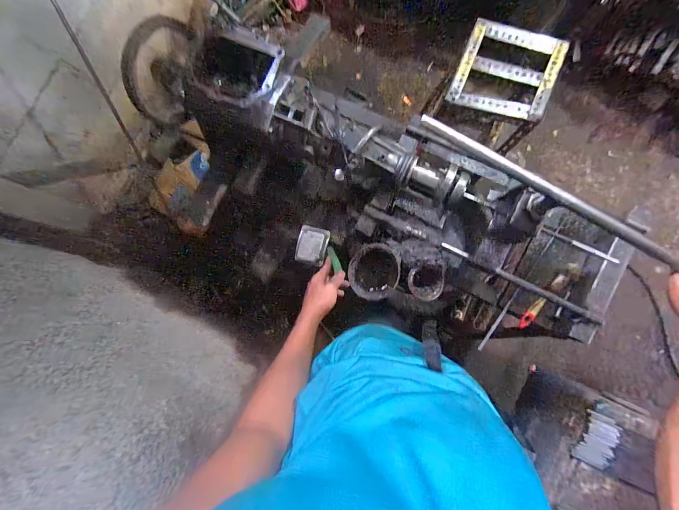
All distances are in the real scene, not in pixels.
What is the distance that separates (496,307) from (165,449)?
785 mm

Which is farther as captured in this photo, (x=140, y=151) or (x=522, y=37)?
(x=140, y=151)

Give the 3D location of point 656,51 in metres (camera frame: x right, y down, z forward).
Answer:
(1.066, -0.683, 1.021)

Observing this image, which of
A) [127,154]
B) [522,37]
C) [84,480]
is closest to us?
[84,480]

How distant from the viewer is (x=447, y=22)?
128.6 centimetres

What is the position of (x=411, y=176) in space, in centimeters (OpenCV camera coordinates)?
(14.4, -15.7, 61.1)

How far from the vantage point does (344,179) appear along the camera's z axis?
653 millimetres

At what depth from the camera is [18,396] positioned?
1.920ft

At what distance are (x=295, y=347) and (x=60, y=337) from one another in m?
0.685

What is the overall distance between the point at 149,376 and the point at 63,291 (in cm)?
40.8

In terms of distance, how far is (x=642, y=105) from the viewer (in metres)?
1.172

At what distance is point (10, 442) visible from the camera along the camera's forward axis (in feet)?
1.654

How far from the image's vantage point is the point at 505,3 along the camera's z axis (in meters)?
1.190

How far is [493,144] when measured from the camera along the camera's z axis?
1.274 metres

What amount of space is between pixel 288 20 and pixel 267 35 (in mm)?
131

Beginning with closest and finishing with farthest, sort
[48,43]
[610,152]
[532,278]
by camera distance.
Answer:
1. [532,278]
2. [48,43]
3. [610,152]

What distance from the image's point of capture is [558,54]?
0.803 meters

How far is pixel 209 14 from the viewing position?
54.11 inches

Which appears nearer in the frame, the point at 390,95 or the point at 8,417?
the point at 8,417

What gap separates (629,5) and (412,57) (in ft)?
2.407

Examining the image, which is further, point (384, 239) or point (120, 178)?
point (120, 178)

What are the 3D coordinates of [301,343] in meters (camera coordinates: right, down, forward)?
(-0.064, 0.151, 0.520)

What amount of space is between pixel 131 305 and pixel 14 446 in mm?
615
